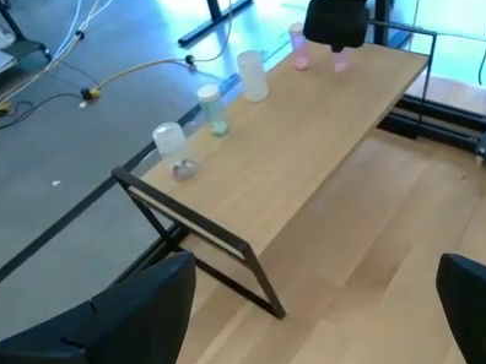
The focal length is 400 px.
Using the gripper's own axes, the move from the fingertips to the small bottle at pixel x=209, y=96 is 0.095 metres left, 0.020 metres up and 0.387 metres forward.
